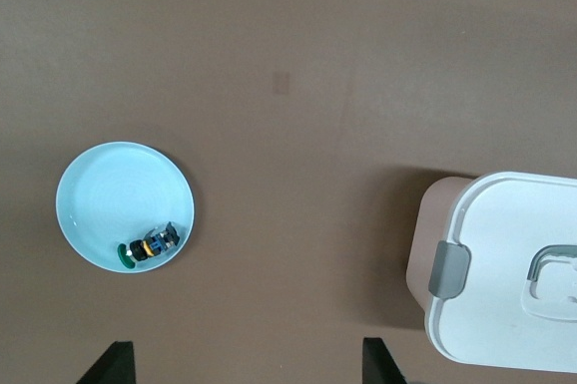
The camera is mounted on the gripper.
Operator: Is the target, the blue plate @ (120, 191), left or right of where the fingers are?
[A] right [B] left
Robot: B
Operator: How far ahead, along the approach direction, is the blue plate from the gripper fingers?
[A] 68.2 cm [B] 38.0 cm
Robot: B
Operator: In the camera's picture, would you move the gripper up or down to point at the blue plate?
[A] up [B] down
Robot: A
